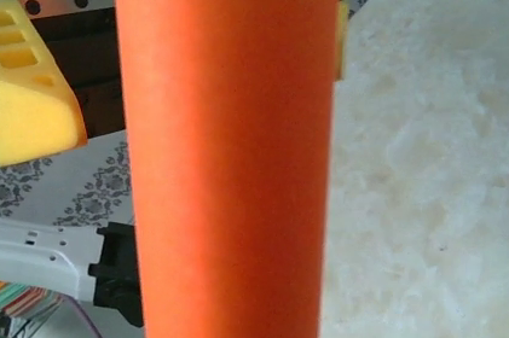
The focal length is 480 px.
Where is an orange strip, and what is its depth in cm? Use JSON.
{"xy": [226, 11], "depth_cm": 3.7}
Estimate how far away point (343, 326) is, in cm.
41.3
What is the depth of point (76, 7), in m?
0.196
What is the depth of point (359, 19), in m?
0.622
